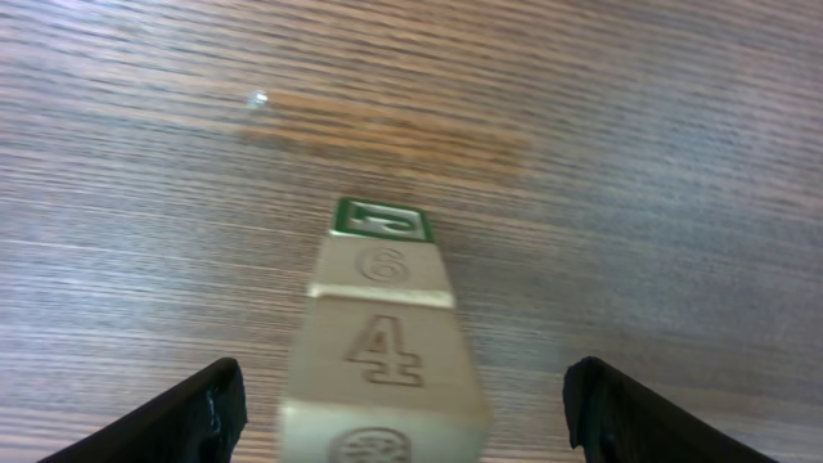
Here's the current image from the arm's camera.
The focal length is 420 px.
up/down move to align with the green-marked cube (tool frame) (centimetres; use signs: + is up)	2
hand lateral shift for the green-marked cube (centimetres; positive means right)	-1
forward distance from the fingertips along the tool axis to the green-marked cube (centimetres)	5
